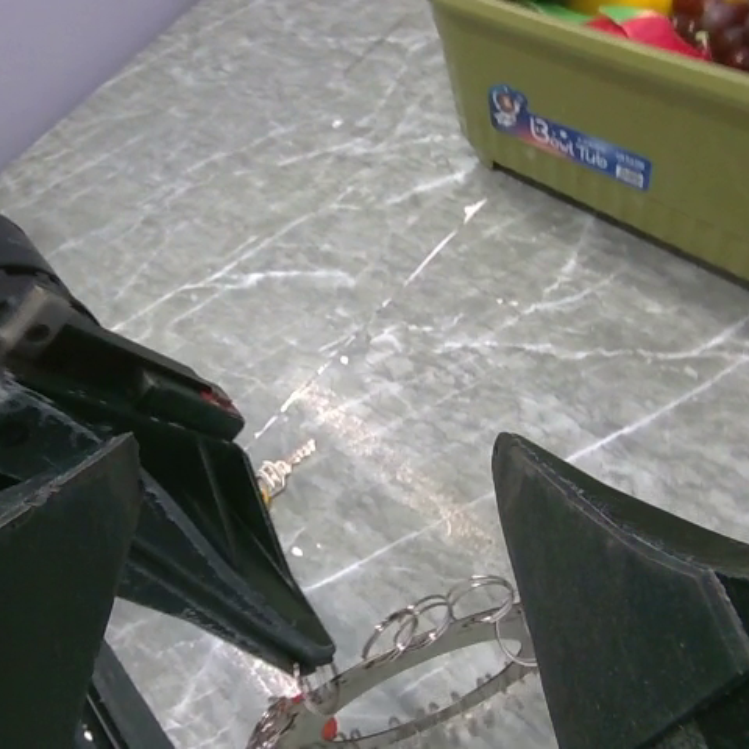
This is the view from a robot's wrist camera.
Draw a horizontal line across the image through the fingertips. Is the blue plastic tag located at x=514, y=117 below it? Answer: no
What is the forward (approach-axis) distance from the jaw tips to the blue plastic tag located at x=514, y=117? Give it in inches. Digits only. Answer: 12.4
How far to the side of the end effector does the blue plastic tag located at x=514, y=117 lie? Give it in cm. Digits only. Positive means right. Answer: +12.3
